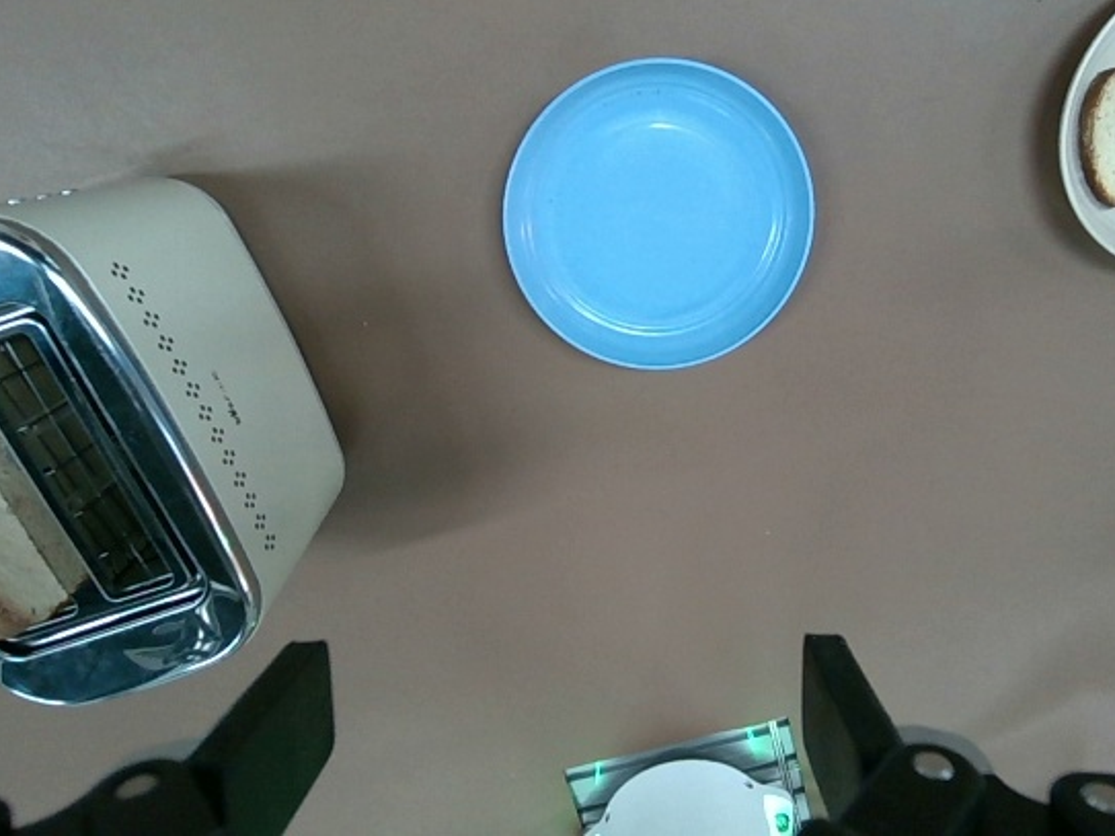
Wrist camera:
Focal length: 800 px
If each half of the frame held a separate inventory, which half's inventory, right or left, would contain the toaster?
A) right B) left
B) left
If the toaster were shoved to the left across the picture, would it head toward the edge or the middle?
A) the middle B) the edge
B) the edge
